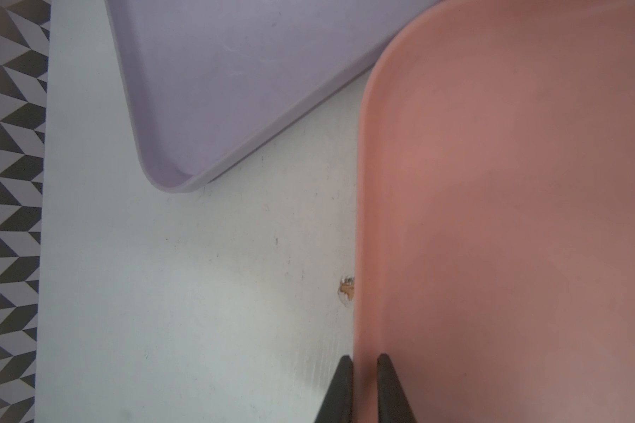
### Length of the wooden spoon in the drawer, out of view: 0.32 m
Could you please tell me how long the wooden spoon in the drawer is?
The wooden spoon in the drawer is 0.32 m long.

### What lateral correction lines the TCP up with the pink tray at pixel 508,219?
59 mm to the right

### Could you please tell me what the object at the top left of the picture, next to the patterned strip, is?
A pale purple tray.

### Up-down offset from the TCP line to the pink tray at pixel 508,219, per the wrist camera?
49 mm up

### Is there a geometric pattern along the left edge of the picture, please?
Yes, there is.

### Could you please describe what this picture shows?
A pinkish-orange tray and a pale purple tray rest on a worn white surface, with dark gripper tips at the bottom and a geometric pattern along the left edge.

